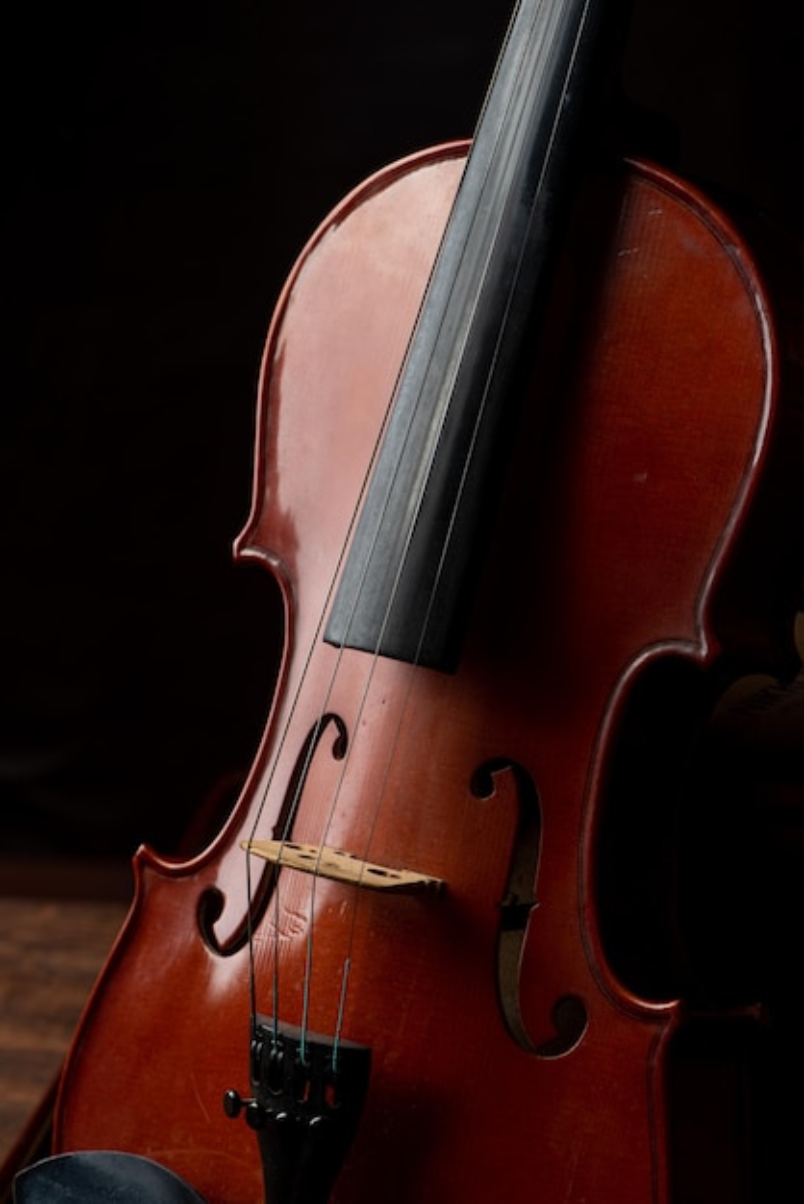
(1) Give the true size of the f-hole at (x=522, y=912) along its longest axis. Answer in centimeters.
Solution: Looks like 6.7 cm.
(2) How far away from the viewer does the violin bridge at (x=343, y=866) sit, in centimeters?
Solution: That's 51.7 cm.
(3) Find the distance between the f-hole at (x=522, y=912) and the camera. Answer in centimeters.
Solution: About 51.3 cm from the camera.
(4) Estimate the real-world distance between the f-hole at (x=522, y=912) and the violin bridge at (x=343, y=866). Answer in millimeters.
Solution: 41 mm or so.
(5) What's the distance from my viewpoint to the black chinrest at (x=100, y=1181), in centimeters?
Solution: Roughly 50.8 cm.
